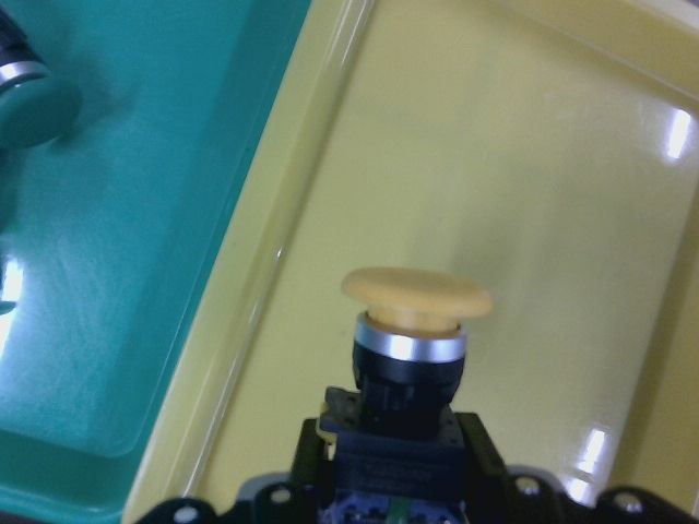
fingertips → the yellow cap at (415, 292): 0.057 metres.
